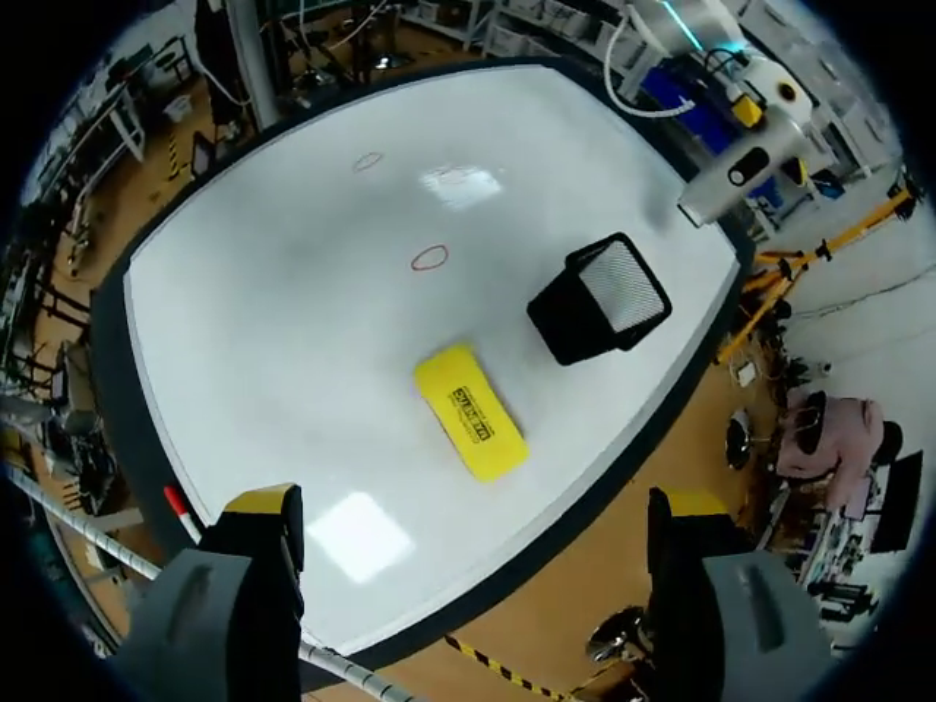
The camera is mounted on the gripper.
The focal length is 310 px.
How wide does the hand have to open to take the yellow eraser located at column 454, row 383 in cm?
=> approx. 4.8 cm
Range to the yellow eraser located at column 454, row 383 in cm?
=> approx. 24.3 cm
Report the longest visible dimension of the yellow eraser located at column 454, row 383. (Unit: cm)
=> approx. 11.1 cm
